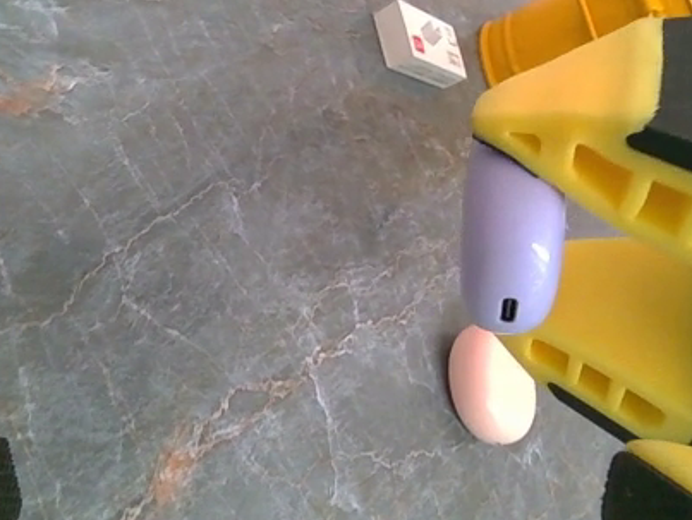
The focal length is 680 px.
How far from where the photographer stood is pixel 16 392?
0.464ft

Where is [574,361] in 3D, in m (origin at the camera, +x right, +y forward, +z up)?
(0.055, 0.170, -0.024)

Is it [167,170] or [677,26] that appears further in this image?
[167,170]

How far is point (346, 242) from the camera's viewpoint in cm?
25.2

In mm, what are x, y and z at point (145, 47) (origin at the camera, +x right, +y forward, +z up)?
(-61, 197, 64)

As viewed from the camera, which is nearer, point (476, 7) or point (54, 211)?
point (54, 211)

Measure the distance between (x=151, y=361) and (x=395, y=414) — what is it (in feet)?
0.348

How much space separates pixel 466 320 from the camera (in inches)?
12.17

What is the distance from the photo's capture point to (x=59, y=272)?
15.6 centimetres

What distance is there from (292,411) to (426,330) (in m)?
0.089

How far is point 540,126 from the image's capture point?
0.424ft

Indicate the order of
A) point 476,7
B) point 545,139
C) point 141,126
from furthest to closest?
point 476,7
point 141,126
point 545,139

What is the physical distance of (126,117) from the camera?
0.184 m

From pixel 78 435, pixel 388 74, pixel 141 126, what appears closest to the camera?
pixel 78 435

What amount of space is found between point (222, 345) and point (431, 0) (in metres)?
0.271

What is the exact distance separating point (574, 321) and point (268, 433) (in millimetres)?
90

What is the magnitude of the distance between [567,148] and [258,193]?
4.58 inches

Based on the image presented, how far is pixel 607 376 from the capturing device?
16.5cm

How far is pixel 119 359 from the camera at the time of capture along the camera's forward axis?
0.164 metres

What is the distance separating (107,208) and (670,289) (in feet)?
0.477

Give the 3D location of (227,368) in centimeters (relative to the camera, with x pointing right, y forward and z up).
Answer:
(-3.3, 19.0, -3.0)

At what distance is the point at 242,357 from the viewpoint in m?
0.196

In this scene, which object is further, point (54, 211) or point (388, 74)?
point (388, 74)
